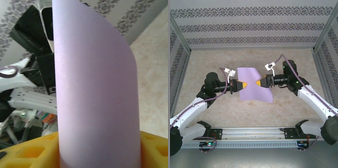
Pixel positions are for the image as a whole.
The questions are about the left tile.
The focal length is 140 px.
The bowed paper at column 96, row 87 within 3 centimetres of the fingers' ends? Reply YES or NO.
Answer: NO
